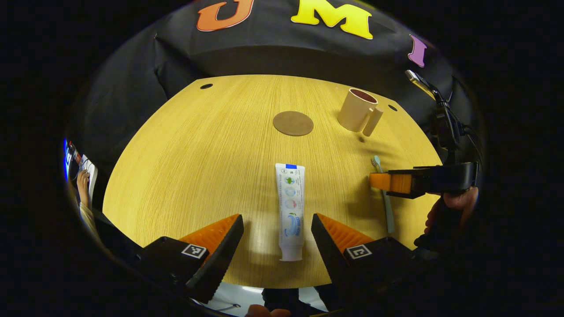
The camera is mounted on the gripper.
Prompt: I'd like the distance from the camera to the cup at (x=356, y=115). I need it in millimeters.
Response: 264 millimeters.

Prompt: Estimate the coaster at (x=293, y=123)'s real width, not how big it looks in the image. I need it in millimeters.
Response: I'd estimate 93 millimeters.

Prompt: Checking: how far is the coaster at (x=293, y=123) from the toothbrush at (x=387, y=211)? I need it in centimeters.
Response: Somewhere around 28.5 centimeters.

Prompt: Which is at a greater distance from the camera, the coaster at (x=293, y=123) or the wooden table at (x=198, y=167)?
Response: The coaster is further away.

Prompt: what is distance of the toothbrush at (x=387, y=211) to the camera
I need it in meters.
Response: I'd say 0.189 meters.

